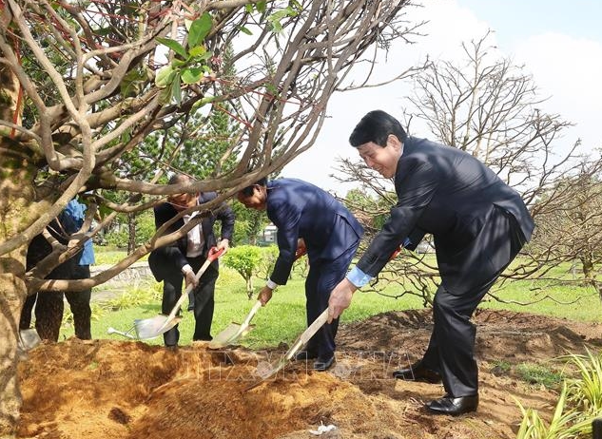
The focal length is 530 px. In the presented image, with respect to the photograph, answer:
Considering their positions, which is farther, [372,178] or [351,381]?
[372,178]

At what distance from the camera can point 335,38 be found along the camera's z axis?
2.52 m

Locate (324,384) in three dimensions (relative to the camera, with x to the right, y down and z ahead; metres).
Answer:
(0.15, 1.04, 3.32)

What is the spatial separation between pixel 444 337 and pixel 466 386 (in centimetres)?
31

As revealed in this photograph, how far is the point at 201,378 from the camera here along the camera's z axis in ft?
11.5

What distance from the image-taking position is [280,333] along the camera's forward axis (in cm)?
683

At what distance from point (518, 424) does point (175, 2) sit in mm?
2821

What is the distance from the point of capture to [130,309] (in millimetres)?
11298

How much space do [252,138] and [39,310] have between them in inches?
129

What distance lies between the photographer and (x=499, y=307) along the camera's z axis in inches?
401

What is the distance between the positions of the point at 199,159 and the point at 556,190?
24035 mm

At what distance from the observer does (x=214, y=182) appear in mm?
2561

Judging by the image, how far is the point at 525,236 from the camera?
127 inches

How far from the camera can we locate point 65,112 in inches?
105

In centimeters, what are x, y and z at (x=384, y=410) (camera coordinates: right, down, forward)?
(49, 111, 307)

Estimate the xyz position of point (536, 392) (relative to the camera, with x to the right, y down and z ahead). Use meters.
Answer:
(1.68, 1.23, 3.75)

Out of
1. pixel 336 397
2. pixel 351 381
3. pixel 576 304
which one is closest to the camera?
pixel 336 397

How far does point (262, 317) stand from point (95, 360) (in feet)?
16.3

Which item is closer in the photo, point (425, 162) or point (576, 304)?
point (425, 162)

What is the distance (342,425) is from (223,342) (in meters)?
1.50

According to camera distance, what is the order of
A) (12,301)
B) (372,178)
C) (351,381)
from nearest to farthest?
(12,301), (351,381), (372,178)

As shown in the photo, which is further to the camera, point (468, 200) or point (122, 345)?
point (122, 345)

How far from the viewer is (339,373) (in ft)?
13.2
